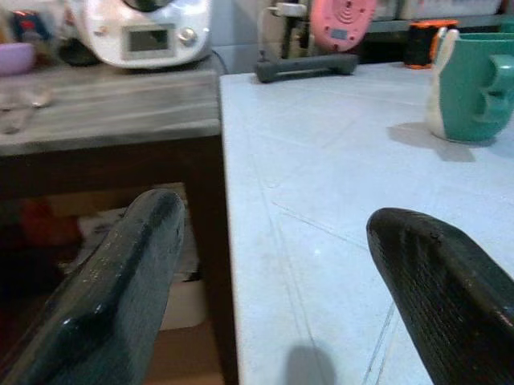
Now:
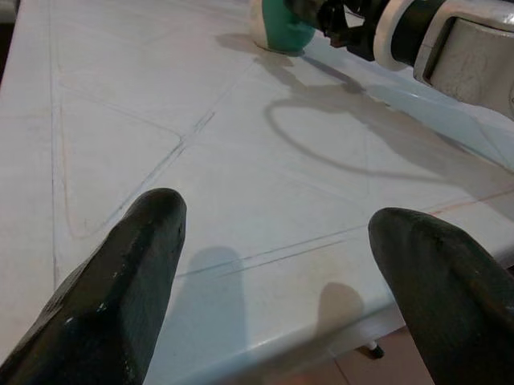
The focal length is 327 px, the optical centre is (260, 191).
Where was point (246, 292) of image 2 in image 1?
out of view
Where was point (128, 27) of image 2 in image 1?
[307, 129]
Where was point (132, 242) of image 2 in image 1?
on the gripper
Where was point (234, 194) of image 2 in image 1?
hidden
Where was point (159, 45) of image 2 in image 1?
[338, 147]
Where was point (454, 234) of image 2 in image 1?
on the gripper
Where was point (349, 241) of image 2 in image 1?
out of view
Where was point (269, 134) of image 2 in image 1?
hidden
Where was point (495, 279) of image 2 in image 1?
on the gripper
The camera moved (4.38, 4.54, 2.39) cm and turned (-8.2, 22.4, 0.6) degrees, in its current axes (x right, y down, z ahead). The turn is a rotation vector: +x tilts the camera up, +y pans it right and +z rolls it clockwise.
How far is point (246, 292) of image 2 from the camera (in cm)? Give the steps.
Same point in image 1: out of view, so can't triangulate
Depth by eye ~ 12.0 cm
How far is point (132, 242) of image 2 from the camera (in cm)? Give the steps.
Same point in image 1: it moves with the camera, so can't triangulate
Depth by eye ~ 6.8 cm
